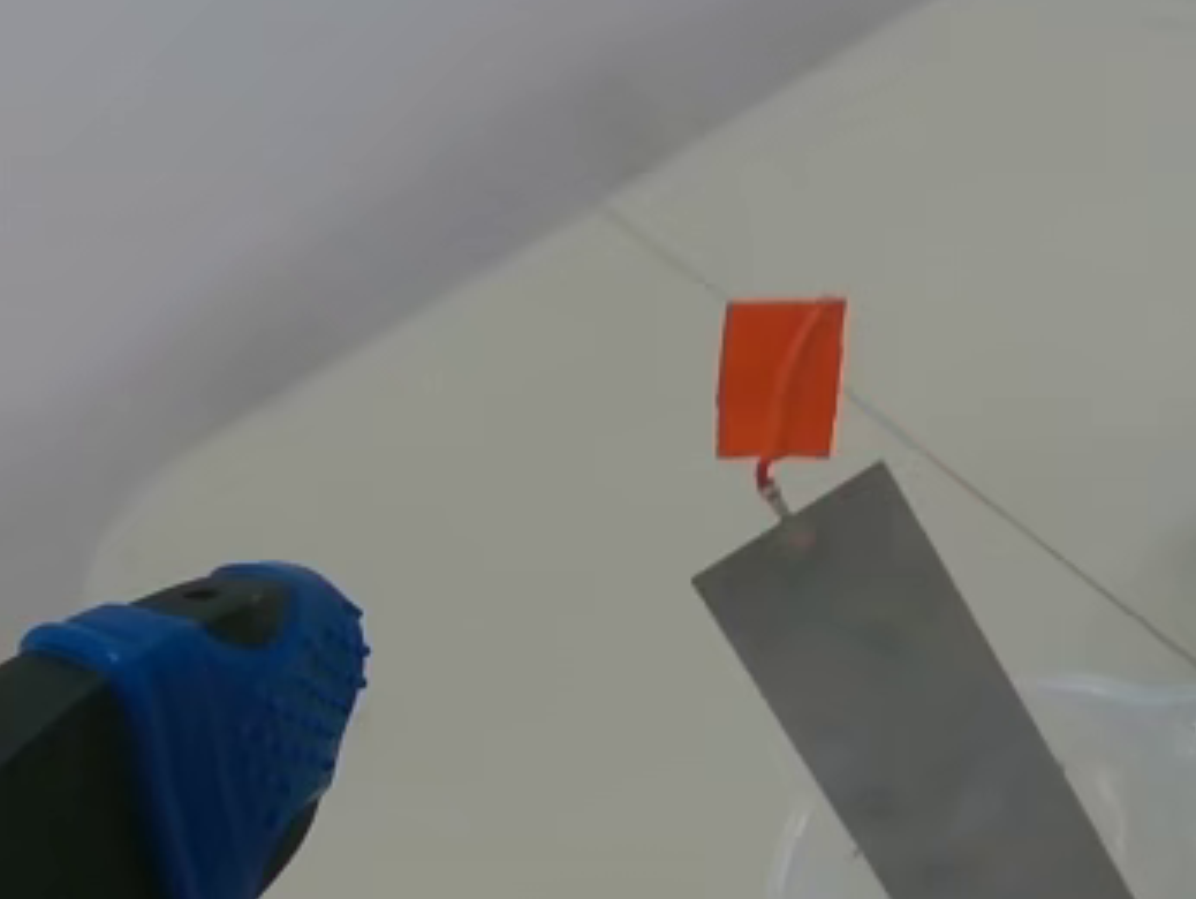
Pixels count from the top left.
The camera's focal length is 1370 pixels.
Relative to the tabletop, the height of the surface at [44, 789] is 25 cm.
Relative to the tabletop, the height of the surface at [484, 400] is 0 cm.
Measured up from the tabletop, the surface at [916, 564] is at 11 cm.
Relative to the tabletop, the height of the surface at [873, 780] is 8 cm.
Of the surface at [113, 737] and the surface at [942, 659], the surface at [113, 737] is higher.
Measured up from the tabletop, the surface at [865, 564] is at 11 cm.
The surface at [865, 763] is 9 cm above the tabletop.
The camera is 31 cm above the tabletop.
